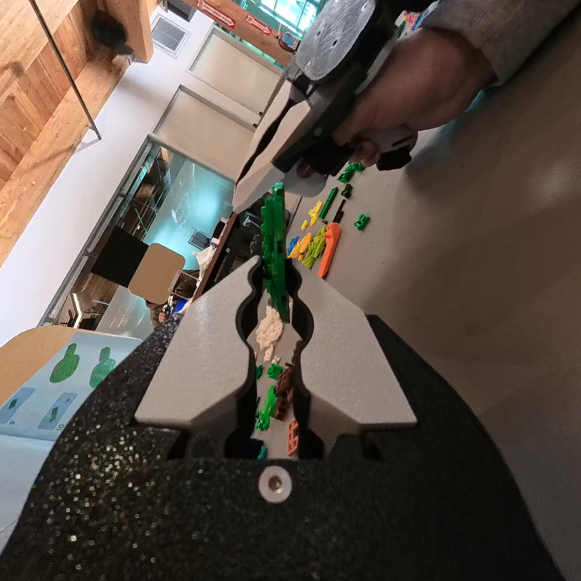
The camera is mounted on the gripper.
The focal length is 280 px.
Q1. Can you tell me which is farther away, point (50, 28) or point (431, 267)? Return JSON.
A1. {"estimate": "point (50, 28)"}

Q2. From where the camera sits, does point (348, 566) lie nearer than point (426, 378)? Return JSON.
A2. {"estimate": true}

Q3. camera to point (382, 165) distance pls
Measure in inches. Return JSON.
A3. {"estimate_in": 9.5}

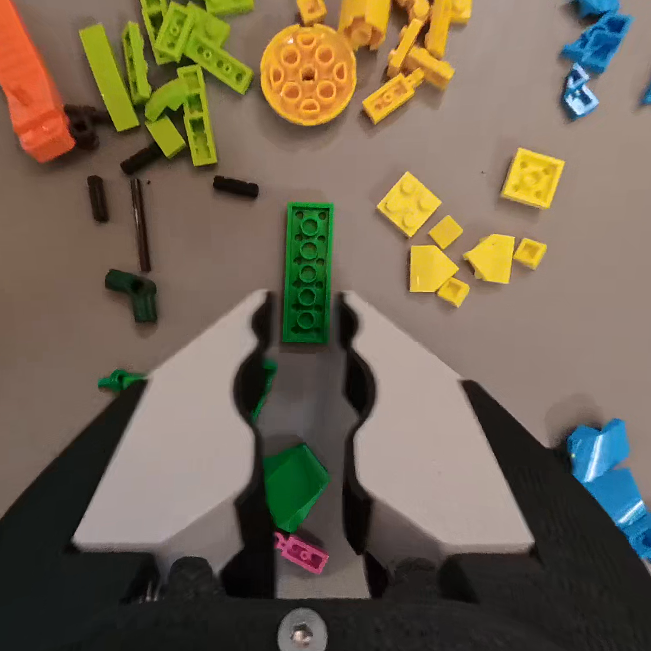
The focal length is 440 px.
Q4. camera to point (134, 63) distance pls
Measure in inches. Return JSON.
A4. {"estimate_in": 5.7}

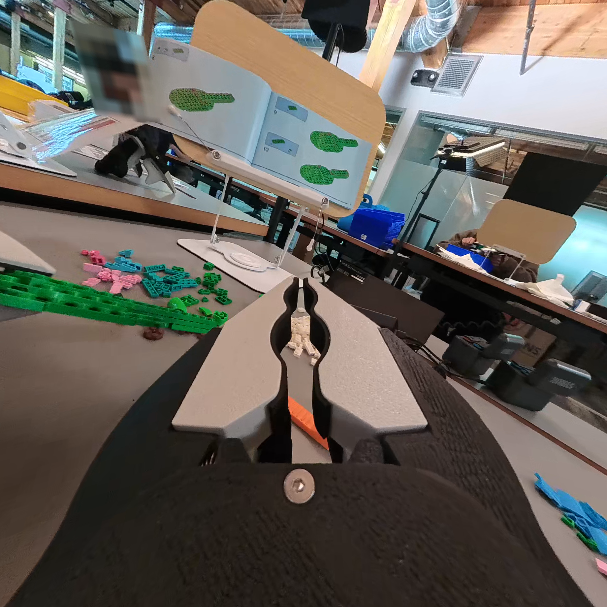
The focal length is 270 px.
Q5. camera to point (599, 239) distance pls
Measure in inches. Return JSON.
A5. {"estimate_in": 109.3}

